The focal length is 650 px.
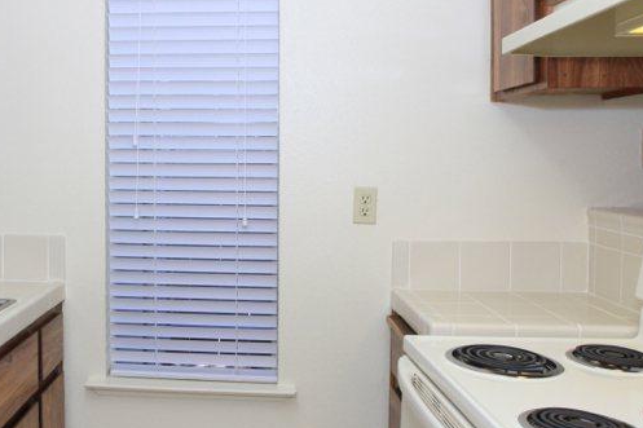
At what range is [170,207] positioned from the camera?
6.93 ft

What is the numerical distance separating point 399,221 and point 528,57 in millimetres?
617

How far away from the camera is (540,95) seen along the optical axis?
6.93 feet

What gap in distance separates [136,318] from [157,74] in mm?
823

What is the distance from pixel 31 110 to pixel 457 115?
4.56 feet

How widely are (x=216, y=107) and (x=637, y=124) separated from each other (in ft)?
4.31

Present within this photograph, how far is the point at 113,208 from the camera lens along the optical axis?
2.09 meters

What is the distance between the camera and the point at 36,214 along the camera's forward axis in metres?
2.05

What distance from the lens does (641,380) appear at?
1511 millimetres

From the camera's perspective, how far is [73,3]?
6.54 ft

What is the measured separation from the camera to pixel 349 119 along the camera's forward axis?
7.07 ft

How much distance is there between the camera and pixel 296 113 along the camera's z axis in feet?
6.97

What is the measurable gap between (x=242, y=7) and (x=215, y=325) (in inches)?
41.5

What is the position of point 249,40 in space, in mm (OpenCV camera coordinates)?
(-247, -567, 2085)

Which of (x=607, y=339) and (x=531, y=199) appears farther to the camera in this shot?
(x=531, y=199)

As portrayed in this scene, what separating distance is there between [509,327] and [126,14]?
146 centimetres

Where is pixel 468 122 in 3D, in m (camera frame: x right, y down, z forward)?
(0.44, -0.30, 2.21)

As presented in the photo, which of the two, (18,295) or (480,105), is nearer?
(18,295)

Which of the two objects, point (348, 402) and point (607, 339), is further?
point (348, 402)

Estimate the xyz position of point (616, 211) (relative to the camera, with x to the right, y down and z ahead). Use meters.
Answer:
(0.85, -0.02, 2.20)

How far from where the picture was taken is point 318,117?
2138 mm
